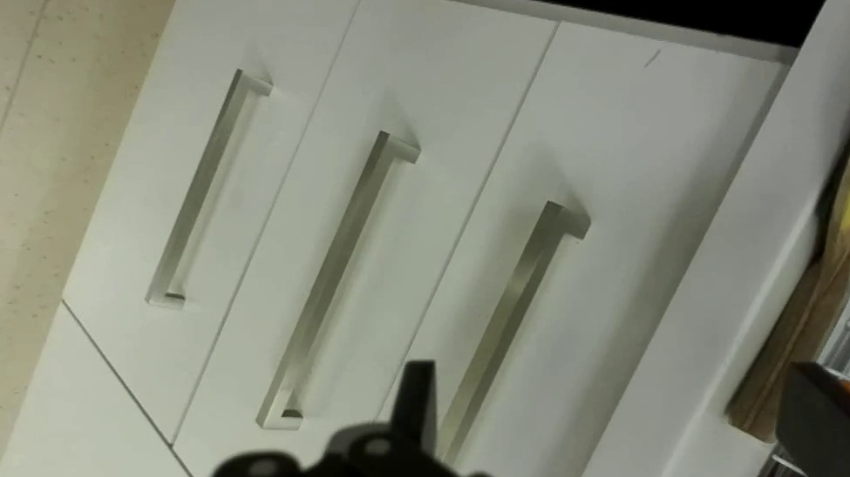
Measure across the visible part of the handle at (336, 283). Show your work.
Actual span ≈ 23.4 cm
Opposite edges: (273, 428), (400, 140)
Span in the image = √((400 − 273)² + (428 − 140)²) = 315 px
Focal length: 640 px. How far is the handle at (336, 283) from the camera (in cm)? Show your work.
Depth = focal length × actual span / span in the image = 640 × 23.4 / 315 = 47.5 cm
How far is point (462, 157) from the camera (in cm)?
45.0
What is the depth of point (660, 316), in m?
0.34
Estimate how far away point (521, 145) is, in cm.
41.8
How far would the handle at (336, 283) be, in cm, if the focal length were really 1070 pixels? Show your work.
Depth = focal length × actual span / span in the image = 1070 × 23.4 / 315 = 79.5 cm
